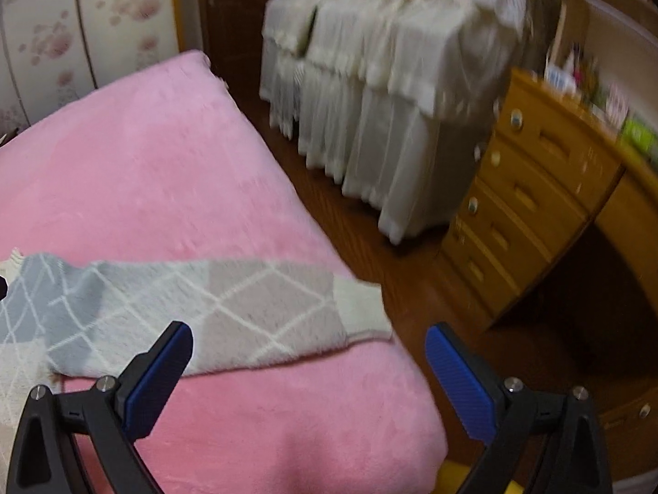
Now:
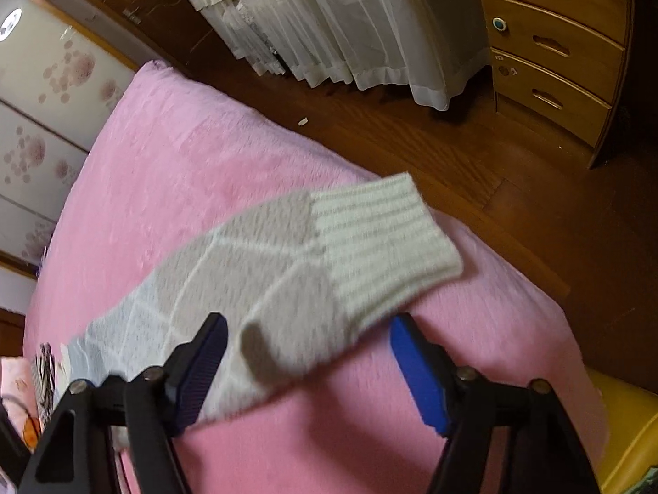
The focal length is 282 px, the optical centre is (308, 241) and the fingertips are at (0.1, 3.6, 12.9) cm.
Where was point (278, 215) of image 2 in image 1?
[314, 276]
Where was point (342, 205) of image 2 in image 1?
[347, 286]
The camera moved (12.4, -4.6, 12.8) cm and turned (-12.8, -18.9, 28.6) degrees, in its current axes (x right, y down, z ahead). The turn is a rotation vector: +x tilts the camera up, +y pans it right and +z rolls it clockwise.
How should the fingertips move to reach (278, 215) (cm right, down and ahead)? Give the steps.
Same point in image 1: (314, 276)
Lens distortion: small
With the camera's turn undone = (314, 276) rotated by (12.8, 18.9, -28.6) degrees = (409, 183)
Disparity in x = 409 - 278 = 131 px
Pixels from centre = 409 - 308 = 101 px
Depth = (focal length * move right - pixels from centre * move ahead) / disparity = (282 * 12.4 - 101 * 12.8) / 131 = (3496.8 - 1292.8) / 131 = 2204 / 131 = 16.8 cm
Right of the camera = (x - centre x) * depth / focal length = (278 - 308) * 16.8 / 282 = -1.8 cm
Down from the camera = (y - centre y) * depth / focal length = (215 - 241) * 16.8 / 282 = -1.5 cm
From the fingertips = (right, down, depth) - fingertips = (-1.8, -1.5, 16.8) - (0.1, 3.6, 12.9) = (-1.9, -5.1, 3.9) cm
Would the fingertips close on that exact spot? no
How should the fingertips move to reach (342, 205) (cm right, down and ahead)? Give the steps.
Same point in image 1: (347, 286)
Lens distortion: small
With the camera's turn undone = (347, 286) rotated by (12.8, 18.9, -28.6) degrees = (449, 174)
Disparity in x = 449 - 342 = 107 px
Pixels from centre = 449 - 308 = 141 px
Depth = (focal length * move right - pixels from centre * move ahead) / disparity = (282 * 12.4 - 141 * 12.8) / 107 = (3496.8 - 1804.8) / 107 = 1692 / 107 = 15.8 cm
Right of the camera = (x - centre x) * depth / focal length = (342 - 308) * 15.8 / 282 = 1.9 cm
Down from the camera = (y - centre y) * depth / focal length = (205 - 241) * 15.8 / 282 = -2.0 cm
From the fingertips = (right, down, depth) - fingertips = (1.9, -2.0, 15.8) - (0.1, 3.6, 12.9) = (1.8, -5.6, 2.9) cm
Would the fingertips close on that exact spot? no
